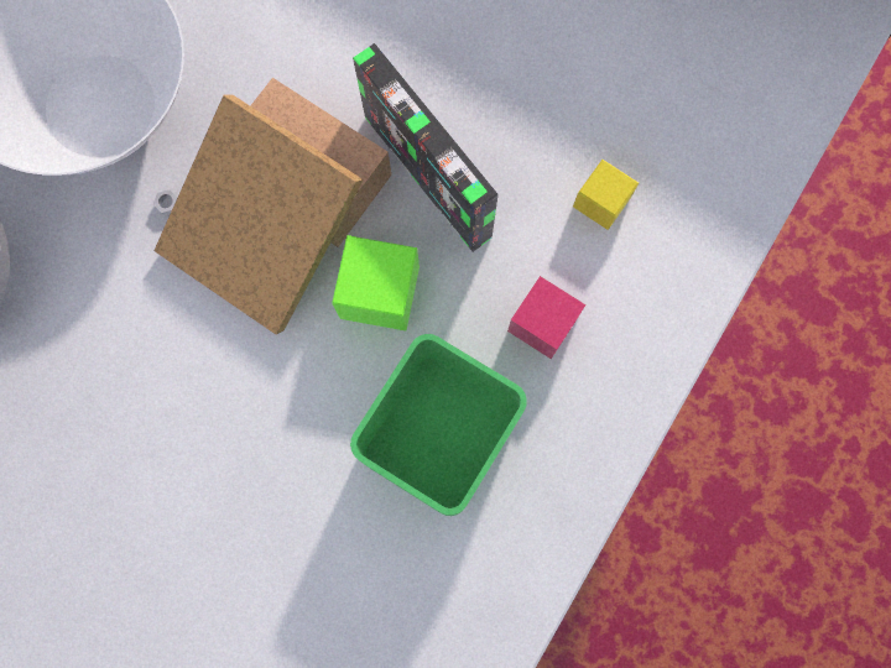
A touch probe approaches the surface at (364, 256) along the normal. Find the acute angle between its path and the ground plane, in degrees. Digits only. 90
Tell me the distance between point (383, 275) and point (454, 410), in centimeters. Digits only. 10.8
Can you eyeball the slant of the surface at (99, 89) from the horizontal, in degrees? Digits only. 0
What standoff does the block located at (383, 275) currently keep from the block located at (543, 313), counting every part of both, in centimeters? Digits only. 7.1
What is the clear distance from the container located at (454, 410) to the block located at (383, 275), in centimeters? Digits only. 2.2
